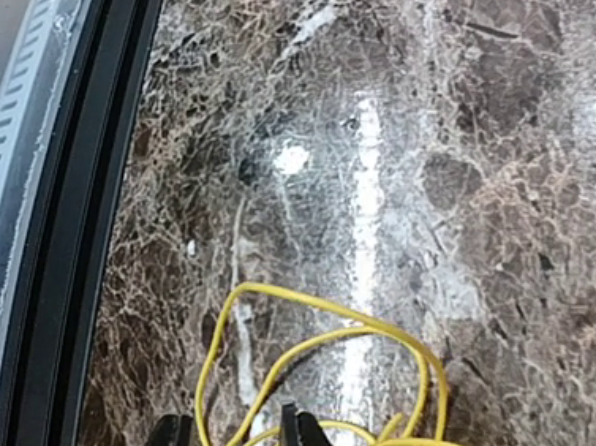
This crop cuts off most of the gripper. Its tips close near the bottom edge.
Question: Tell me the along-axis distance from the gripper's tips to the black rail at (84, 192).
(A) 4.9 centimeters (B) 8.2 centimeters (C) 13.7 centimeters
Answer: (C)

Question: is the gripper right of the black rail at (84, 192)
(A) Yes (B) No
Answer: (A)

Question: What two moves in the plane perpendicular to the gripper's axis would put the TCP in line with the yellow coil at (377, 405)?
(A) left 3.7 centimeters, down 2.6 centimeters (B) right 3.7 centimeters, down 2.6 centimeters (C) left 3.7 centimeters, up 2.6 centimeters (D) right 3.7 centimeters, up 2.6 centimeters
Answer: (B)

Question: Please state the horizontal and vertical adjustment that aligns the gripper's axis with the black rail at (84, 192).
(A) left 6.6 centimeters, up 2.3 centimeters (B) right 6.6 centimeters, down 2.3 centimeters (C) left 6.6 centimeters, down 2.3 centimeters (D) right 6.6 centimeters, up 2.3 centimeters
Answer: (C)

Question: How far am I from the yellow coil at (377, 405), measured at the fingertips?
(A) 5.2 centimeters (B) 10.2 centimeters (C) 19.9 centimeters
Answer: (A)

